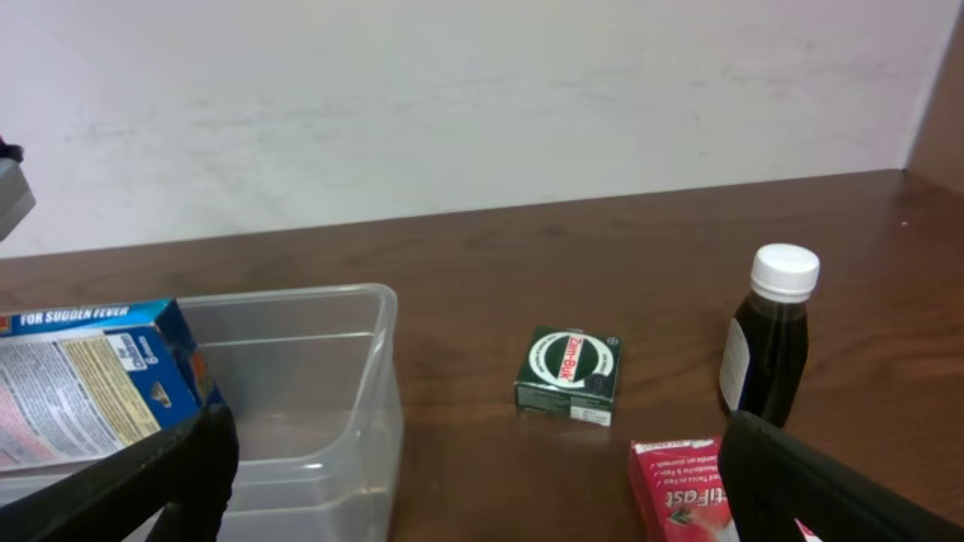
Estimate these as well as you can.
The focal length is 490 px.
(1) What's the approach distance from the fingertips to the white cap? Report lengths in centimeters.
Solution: 15.4 cm
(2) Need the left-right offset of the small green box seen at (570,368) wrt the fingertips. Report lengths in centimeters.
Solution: right 5.9 cm
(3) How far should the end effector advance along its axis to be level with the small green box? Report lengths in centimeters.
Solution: 19.4 cm
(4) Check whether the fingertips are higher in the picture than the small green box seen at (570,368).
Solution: no
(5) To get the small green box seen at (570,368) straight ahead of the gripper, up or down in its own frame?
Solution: down
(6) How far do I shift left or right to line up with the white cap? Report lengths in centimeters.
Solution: right 15.6 cm
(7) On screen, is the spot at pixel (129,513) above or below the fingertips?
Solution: below
